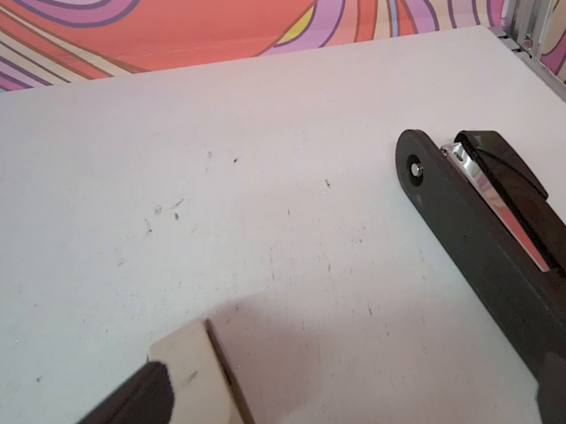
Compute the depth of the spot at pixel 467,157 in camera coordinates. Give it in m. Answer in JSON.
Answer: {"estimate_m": 0.225}
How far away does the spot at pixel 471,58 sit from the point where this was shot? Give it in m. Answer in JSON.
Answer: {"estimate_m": 0.343}
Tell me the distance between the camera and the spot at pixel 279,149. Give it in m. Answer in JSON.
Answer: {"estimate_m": 0.300}
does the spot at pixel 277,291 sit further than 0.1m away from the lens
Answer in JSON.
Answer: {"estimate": true}
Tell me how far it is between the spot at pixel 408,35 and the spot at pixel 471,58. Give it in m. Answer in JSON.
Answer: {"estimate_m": 0.074}
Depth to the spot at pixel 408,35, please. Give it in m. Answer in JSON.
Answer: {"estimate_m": 0.384}
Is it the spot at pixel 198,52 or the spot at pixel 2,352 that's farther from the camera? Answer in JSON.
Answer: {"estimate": "spot at pixel 198,52"}
